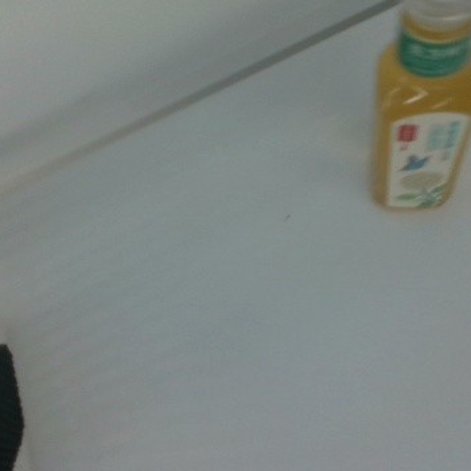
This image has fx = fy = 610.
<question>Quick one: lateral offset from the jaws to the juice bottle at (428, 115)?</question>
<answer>Roughly 11.3 centimeters right for the juice bottle at (428, 115).</answer>
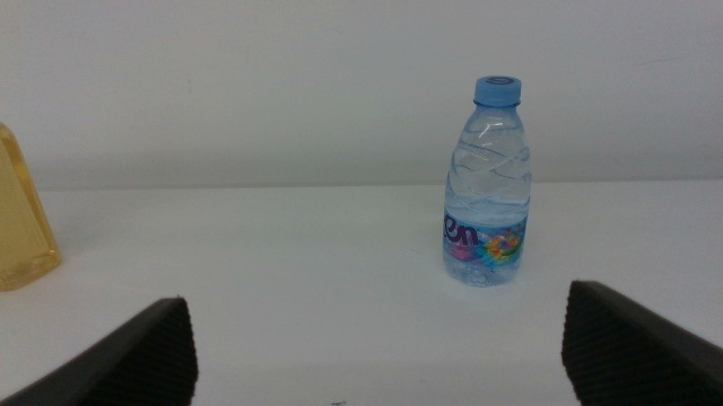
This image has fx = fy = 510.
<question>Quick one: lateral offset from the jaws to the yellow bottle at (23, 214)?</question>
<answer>Roughly 29.8 centimeters left for the yellow bottle at (23, 214).</answer>
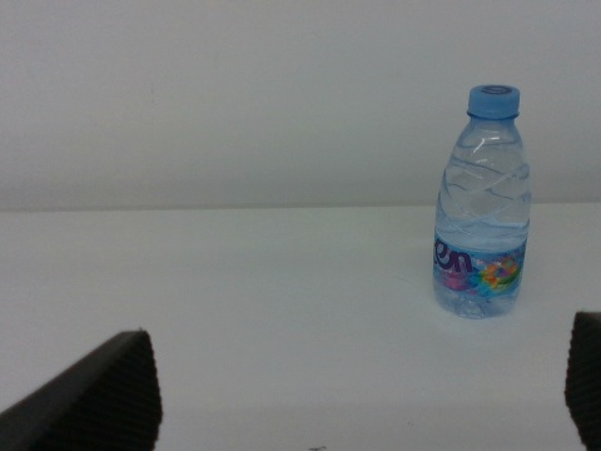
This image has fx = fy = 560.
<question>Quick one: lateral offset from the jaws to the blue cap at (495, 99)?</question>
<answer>Roughly 8.9 centimeters right for the blue cap at (495, 99).</answer>
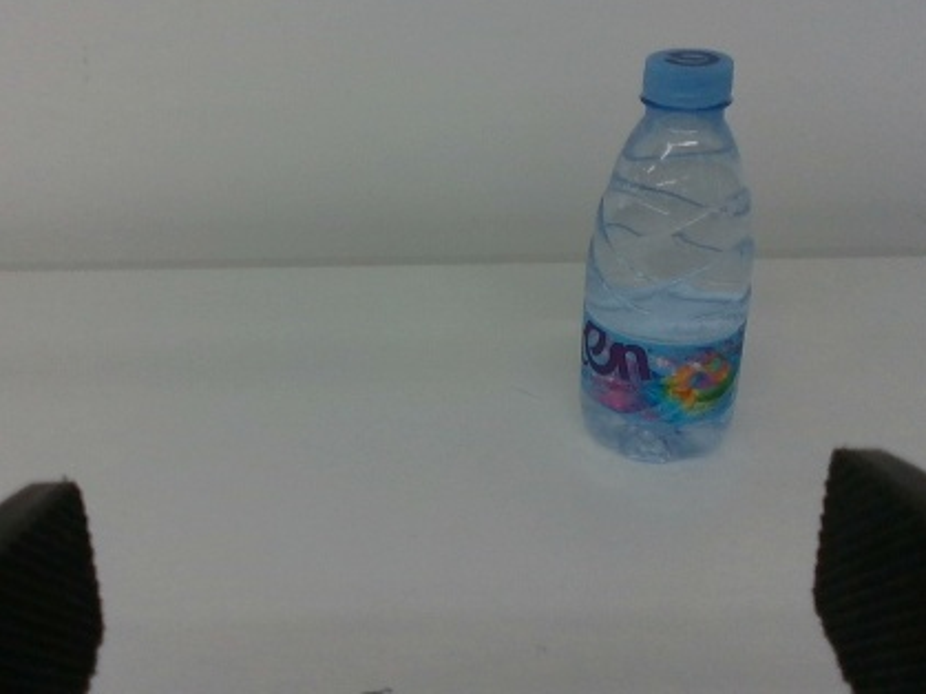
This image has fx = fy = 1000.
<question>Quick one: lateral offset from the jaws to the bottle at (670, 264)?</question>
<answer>Roughly 8.7 centimeters right for the bottle at (670, 264).</answer>
